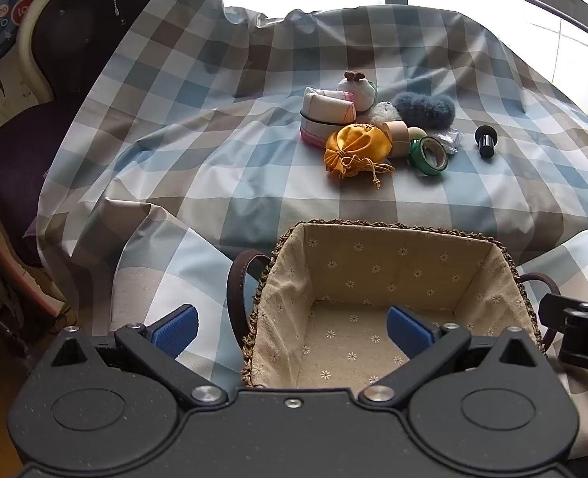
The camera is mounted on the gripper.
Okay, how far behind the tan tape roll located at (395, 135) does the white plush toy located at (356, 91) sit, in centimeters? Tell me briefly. Just about 6.4 cm.
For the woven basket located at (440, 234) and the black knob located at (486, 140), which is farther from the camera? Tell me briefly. Probably the black knob.
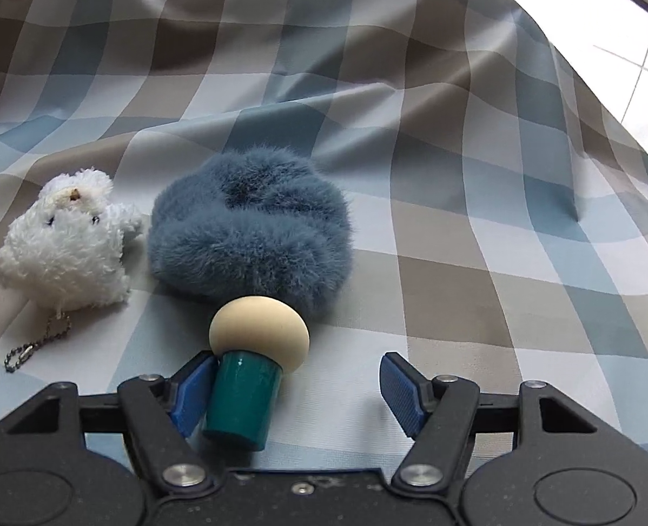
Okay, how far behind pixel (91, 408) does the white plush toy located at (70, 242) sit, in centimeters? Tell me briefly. Just about 5.9 cm.
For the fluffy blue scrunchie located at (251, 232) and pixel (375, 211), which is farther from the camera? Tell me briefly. Probably pixel (375, 211).
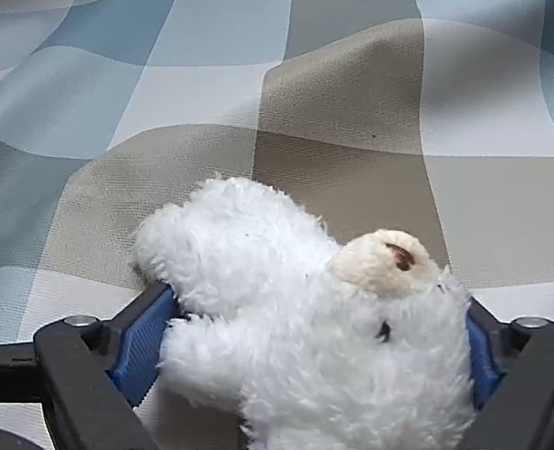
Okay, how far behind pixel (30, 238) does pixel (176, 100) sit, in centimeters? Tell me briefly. Just about 5.9 cm.
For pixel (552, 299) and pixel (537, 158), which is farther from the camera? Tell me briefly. Probably pixel (537, 158).
